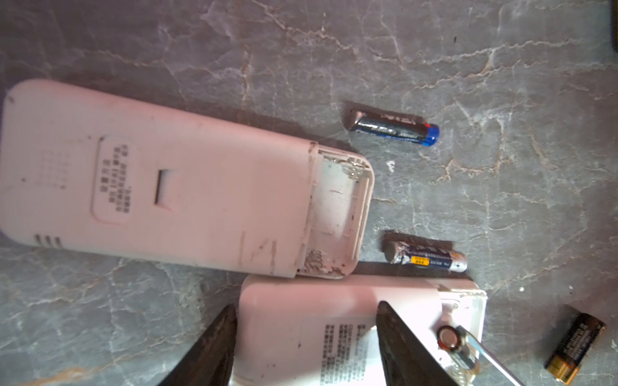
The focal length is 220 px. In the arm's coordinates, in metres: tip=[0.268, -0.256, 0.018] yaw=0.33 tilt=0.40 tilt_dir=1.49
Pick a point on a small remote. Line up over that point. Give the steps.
Small remote: at (321, 293)
Spot straight below the gripper: (304, 317)
Gap right in the image ≈ 0.007 m
Gap up in the image ≈ 0.010 m
Image right, in the arm's axes = (cos(yaw), sin(yaw)) = (cos(0.33), sin(0.33)) = (0.946, 0.324)
Image up, in the arm's axes = (-sin(yaw), cos(yaw)) = (-0.324, 0.946)
Move = gap right × image right + gap up × image up = 0.007 × (0.946, 0.324) + 0.010 × (-0.324, 0.946) = (0.003, 0.012) m
Goal = tip + move = (0.268, -0.256) + (0.003, 0.012) = (0.271, -0.244) m
Distance to move = √(0.003² + 0.012²) = 0.012 m
Lined up before moving (within 0.02 m)? 0.012 < 0.02, so yes
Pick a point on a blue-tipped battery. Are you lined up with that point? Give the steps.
Blue-tipped battery: at (393, 129)
Spot straight below the gripper: (304, 317)
Gap right in the image ≈ 0.041 m
Gap up in the image ≈ 0.077 m
Image right, in the arm's axes = (cos(yaw), sin(yaw)) = (cos(0.33), sin(0.33)) = (0.946, 0.324)
Image up, in the arm's axes = (-sin(yaw), cos(yaw)) = (-0.324, 0.946)
Move = gap right × image right + gap up × image up = 0.041 × (0.946, 0.324) + 0.077 × (-0.324, 0.946) = (0.014, 0.086) m
Goal = tip + move = (0.268, -0.256) + (0.014, 0.086) = (0.282, -0.170) m
Distance to move = √(0.014² + 0.086²) = 0.087 m
Lined up (within 0.02 m)? 0.087 ≥ 0.02, so no
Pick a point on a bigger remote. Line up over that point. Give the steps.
Bigger remote: at (183, 187)
Spot straight below the gripper: (304, 317)
Gap right in the image ≈ -0.044 m
Gap up in the image ≈ 0.054 m
Image right, in the arm's axes = (cos(yaw), sin(yaw)) = (cos(0.33), sin(0.33)) = (0.946, 0.324)
Image up, in the arm's axes = (-sin(yaw), cos(yaw)) = (-0.324, 0.946)
Move = gap right × image right + gap up × image up = -0.044 × (0.946, 0.324) + 0.054 × (-0.324, 0.946) = (-0.059, 0.037) m
Goal = tip + move = (0.268, -0.256) + (-0.059, 0.037) = (0.209, -0.219) m
Distance to move = √((-0.059)² + 0.037²) = 0.070 m
Lined up before moving (within 0.02 m)? 0.070 ≥ 0.02, so no
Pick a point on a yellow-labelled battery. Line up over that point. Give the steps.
Yellow-labelled battery: at (424, 260)
Spot straight below the gripper: (304, 317)
Gap right in the image ≈ 0.060 m
Gap up in the image ≈ 0.018 m
Image right, in the arm's axes = (cos(yaw), sin(yaw)) = (cos(0.33), sin(0.33)) = (0.946, 0.324)
Image up, in the arm's axes = (-sin(yaw), cos(yaw)) = (-0.324, 0.946)
Move = gap right × image right + gap up × image up = 0.060 × (0.946, 0.324) + 0.018 × (-0.324, 0.946) = (0.051, 0.036) m
Goal = tip + move = (0.268, -0.256) + (0.051, 0.036) = (0.319, -0.220) m
Distance to move = √(0.051² + 0.036²) = 0.062 m
Lined up before moving (within 0.02 m)? 0.062 ≥ 0.02, so no
